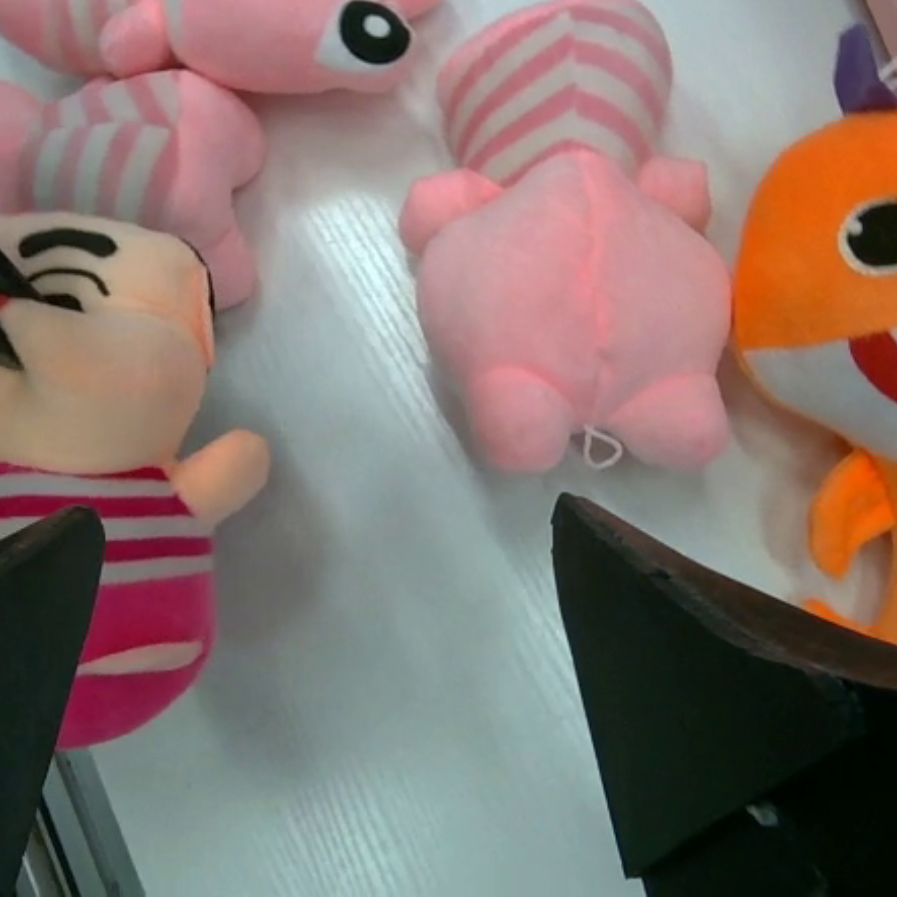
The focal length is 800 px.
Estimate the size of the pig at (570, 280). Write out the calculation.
Physical size ≈ 16.9 cm
Opposite edges: (508, 16), (609, 441)
Apparent size = √((609 − 508)² + (441 − 16)²) = 437 px
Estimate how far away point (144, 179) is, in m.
0.304
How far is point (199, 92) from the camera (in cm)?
32.2
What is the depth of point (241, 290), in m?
0.348
